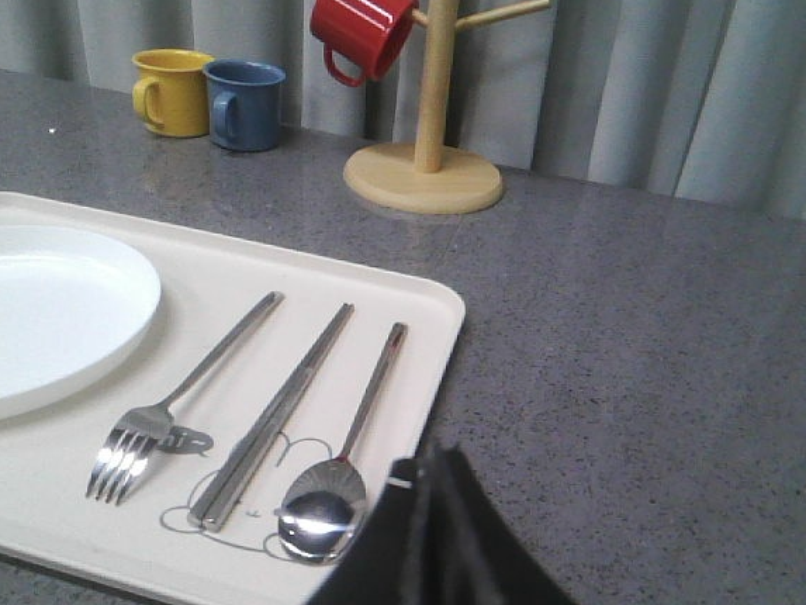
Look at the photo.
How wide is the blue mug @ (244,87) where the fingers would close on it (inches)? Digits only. 2.7
